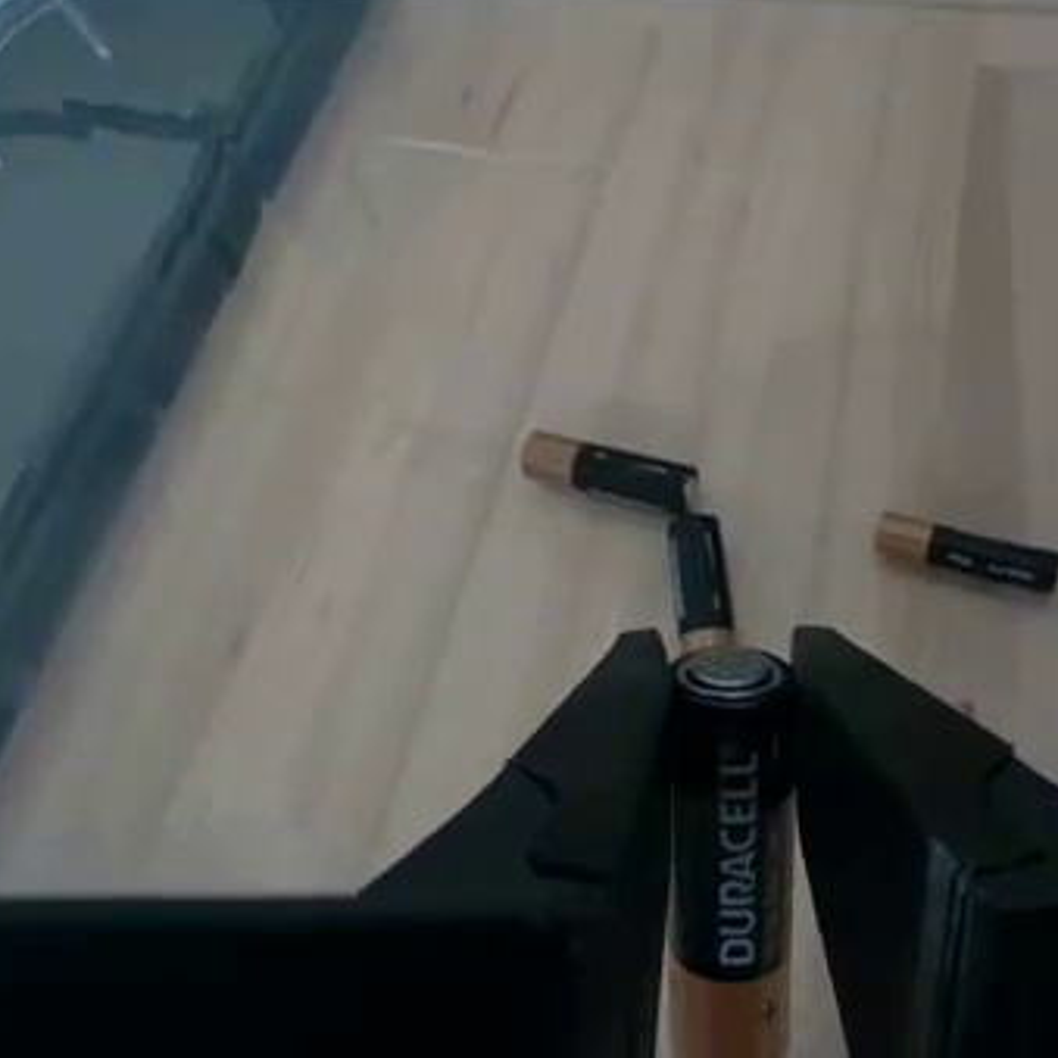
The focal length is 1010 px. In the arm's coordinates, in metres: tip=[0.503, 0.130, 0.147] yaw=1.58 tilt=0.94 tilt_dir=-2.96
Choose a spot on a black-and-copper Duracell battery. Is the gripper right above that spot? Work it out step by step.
Black-and-copper Duracell battery: at (725, 841)
Going straight down, the gripper lands at: (712, 681)
Gap right in the picture ≈ 0.002 m
Gap up in the picture ≈ -0.018 m
Picture right, in the arm's axes = (cos(yaw), sin(yaw)) = (cos(1.58), sin(1.58)) = (-0.009, 1.000)
Picture up, in the arm's axes = (-sin(yaw), cos(yaw)) = (-1.000, -0.009)
Move = gap right * picture right + gap up * picture up = 0.002 * (-0.009, 1.000) + (-0.018) * (-1.000, -0.009) = (0.018, 0.002) m
Goal = tip + move = (0.503, 0.130) + (0.018, 0.002) = (0.521, 0.132) m
Distance to move = sqrt(0.018^2 + 0.002^2) = 0.018 m
Lined up (within 0.02 m)? 0.018 < 0.02, so yes
